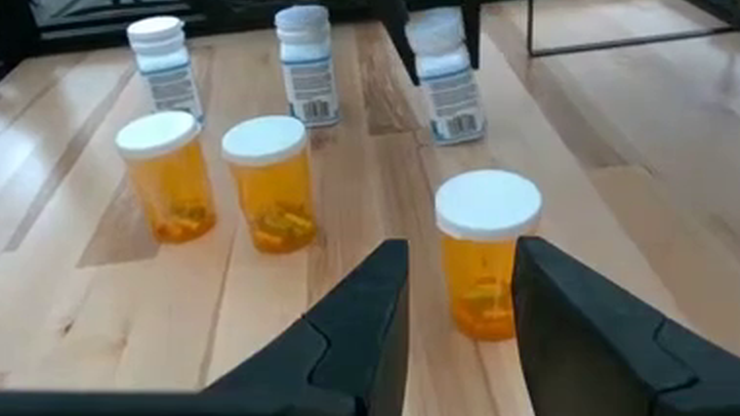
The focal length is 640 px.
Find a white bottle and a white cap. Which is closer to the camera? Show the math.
White bottle: at (436, 28), depth ≈ 41.8 cm
White cap: at (487, 202), depth ≈ 26.7 cm
Compare the depths: 26.7 < 41.8
Closer to the camera: white cap
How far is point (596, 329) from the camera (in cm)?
7.1
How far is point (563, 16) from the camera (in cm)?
67.1
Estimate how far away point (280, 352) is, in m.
0.07
